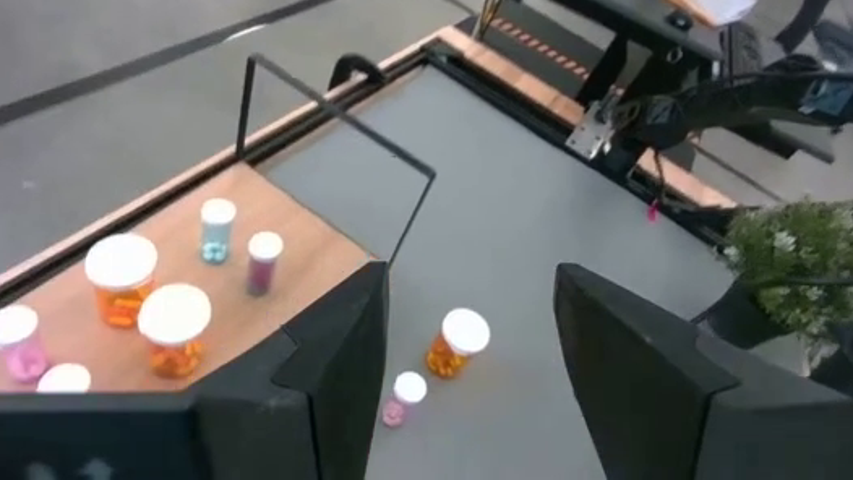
Prompt: I need the gripper to get away from the small pink bottle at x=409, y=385. In the image, should it go down or up?
Response: up

Prompt: Along the image's horizontal axis, which side of the jaws does the cap at x=120, y=261 fall on?
Response: left

Prompt: Which direction, right or left, would a robot push the cap at x=120, y=261 to get it to the small pink bottle?
Response: right

Prompt: Considering only the vertical axis of the image, is the small pink bottle down or up from the cap at x=120, y=261?
Response: down

